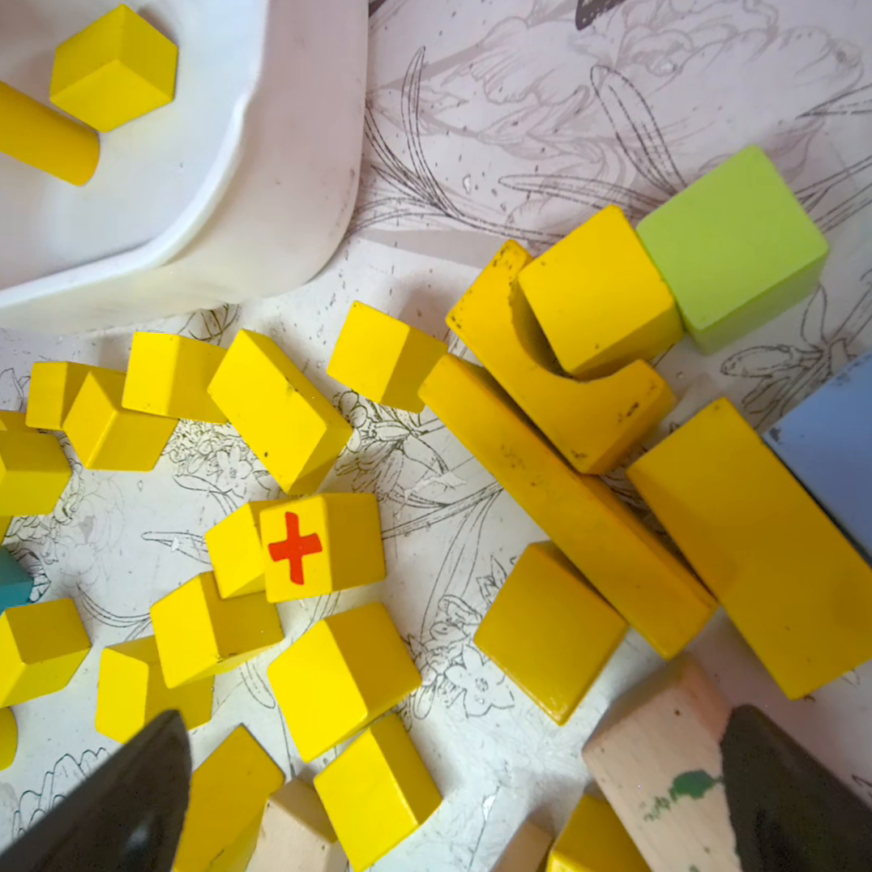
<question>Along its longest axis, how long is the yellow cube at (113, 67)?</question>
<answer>6.7cm, roughly.</answer>
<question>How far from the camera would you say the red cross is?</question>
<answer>Close to 17.5cm.</answer>
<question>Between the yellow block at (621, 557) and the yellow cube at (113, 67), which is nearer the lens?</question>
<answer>Going with the yellow block.</answer>
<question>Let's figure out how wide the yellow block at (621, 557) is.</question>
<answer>Somewhere near 1.7cm.</answer>
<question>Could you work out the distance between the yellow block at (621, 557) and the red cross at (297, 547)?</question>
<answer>Somewhere around 10.1cm.</answer>
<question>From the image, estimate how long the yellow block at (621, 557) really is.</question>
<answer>It's about 9.0cm long.</answer>
